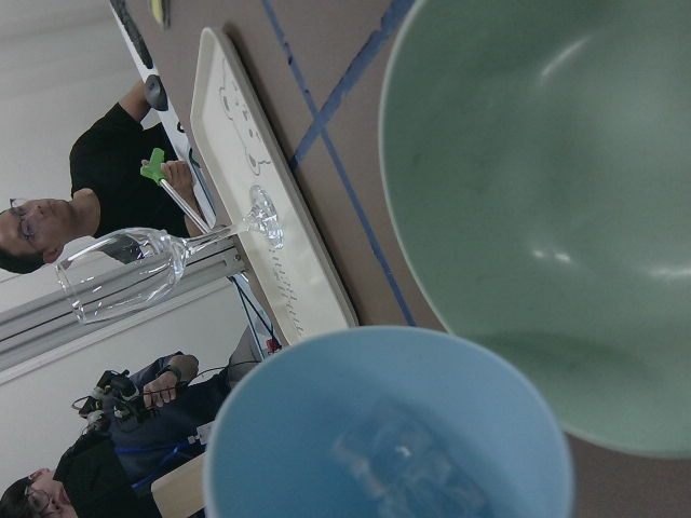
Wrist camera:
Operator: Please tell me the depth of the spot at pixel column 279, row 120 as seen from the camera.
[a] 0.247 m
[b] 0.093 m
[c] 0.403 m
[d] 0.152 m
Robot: [c]
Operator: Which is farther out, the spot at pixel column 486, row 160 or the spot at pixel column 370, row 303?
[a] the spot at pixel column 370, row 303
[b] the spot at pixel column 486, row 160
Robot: [a]
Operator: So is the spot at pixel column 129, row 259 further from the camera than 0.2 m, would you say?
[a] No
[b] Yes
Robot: [b]
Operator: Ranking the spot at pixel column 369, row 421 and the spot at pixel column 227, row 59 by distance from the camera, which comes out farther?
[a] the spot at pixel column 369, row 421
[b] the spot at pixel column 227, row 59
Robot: [b]
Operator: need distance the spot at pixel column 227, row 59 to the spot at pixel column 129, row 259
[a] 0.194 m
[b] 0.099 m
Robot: [a]
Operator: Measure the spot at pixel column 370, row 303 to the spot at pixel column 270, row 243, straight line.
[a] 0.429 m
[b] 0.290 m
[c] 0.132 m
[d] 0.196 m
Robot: [d]
